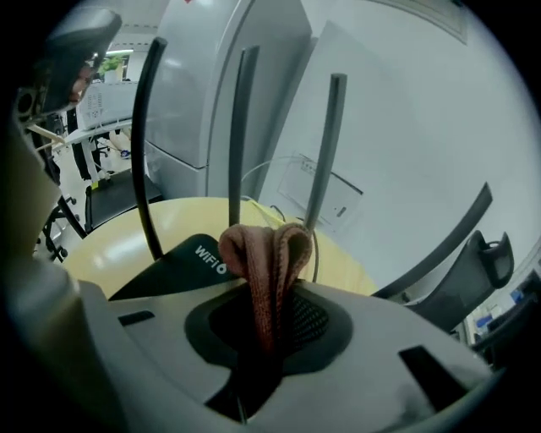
Question: how far away is the spot at pixel column 222, row 170 from the camera in this shot
In m, please.
Answer: ~0.50 m

Question: how far away is the spot at pixel column 200, row 273 from the camera in this shot
In m, please.
Answer: ~0.10 m

Question: how far away is the spot at pixel column 340, row 207 from the camera in this shot
In m, please.
Answer: ~0.44 m

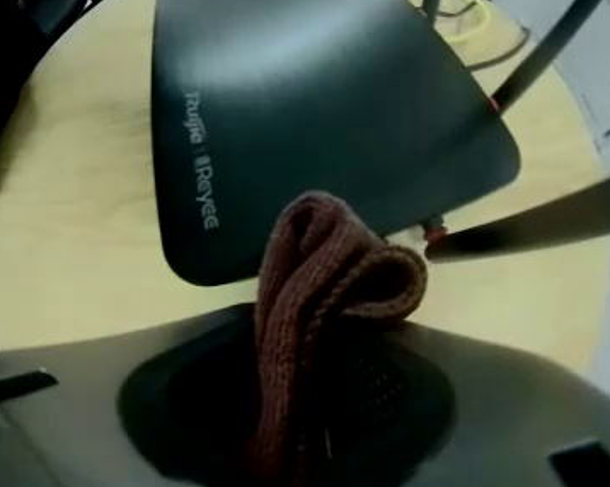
Question: how far away is the spot at pixel column 505, row 24 from the camera in this shot
In m, please.
Answer: ~0.17 m

Question: how far away is the folded reddish-brown cloth at column 336, row 257 from the camera in this shot
In m, please.
Answer: ~0.09 m

Question: how far away is the spot at pixel column 237, row 322 from the camera in this shot
In m, please.
Answer: ~0.09 m

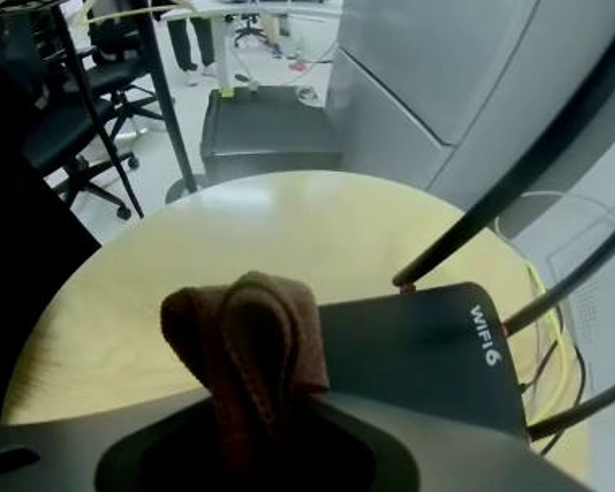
Question: how far away is the spot at pixel column 99, row 172 from the camera in this shot
In m, please.
Answer: ~0.94 m

Question: how far away is the spot at pixel column 403, row 339 from the camera in this shot
In m, please.
Answer: ~0.14 m

Question: how far away is the spot at pixel column 424, row 387 from the camera in this shot
In m, please.
Answer: ~0.13 m

